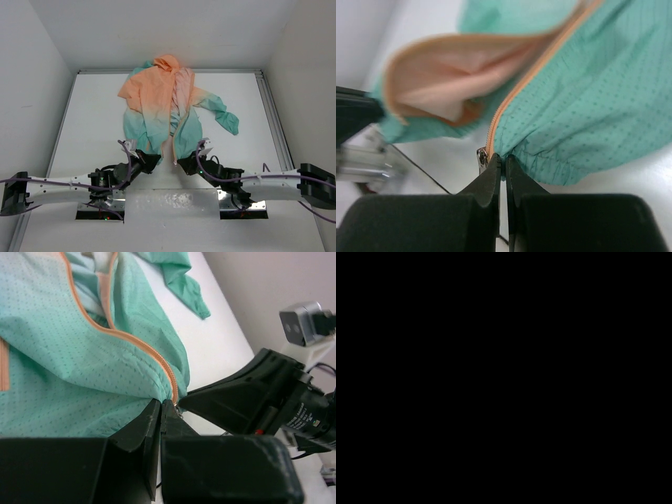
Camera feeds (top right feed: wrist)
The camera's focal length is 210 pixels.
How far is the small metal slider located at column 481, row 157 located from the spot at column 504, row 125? Going straight from the small metal slider located at column 481, row 157 to the spot at column 504, row 125 covers 0.027 m.
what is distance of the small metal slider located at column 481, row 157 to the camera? The camera sees the small metal slider located at column 481, row 157 at a depth of 0.142 m.
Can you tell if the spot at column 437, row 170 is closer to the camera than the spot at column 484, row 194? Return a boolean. False
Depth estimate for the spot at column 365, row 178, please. The z-distance from the camera to the spot at column 365, row 178 is 0.380 m.
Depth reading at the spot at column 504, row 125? The photo places the spot at column 504, row 125 at a depth of 0.144 m.
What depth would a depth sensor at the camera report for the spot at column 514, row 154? The distance from the camera to the spot at column 514, row 154 is 0.140 m.
